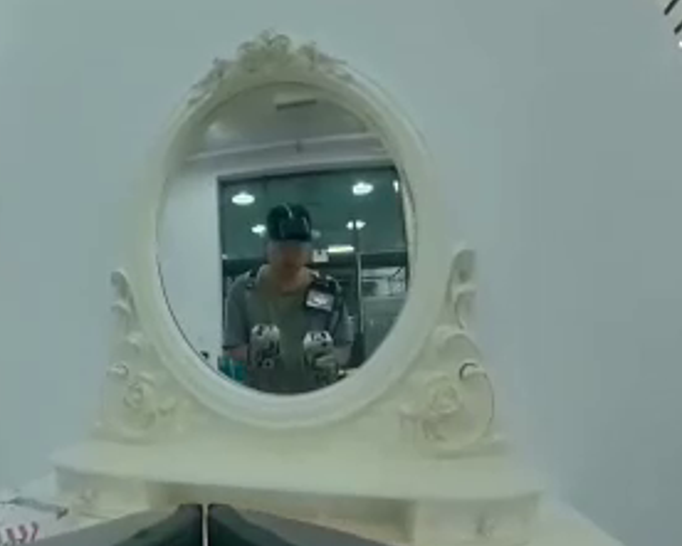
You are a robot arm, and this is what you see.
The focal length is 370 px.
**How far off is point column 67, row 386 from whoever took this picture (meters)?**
0.578

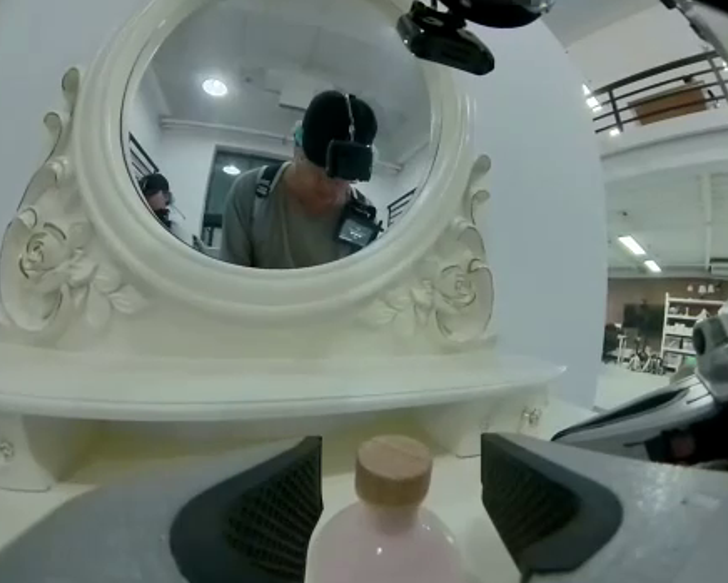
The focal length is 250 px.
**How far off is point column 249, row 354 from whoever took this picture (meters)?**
0.257

